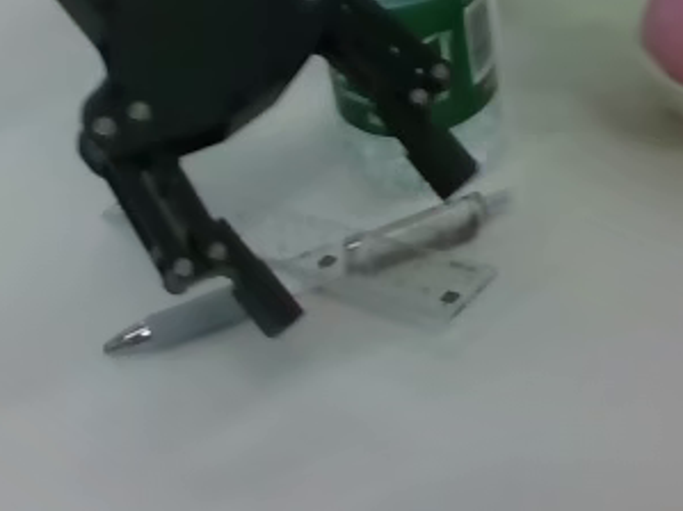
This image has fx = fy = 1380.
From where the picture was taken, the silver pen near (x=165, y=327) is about 466 millimetres away.
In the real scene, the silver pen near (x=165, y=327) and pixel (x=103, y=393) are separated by 30 millimetres, point to point.
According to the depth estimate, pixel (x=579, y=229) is 477 millimetres from the camera.
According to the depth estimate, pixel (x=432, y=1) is 451 millimetres from the camera.
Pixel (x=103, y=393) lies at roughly 458 millimetres from the camera.
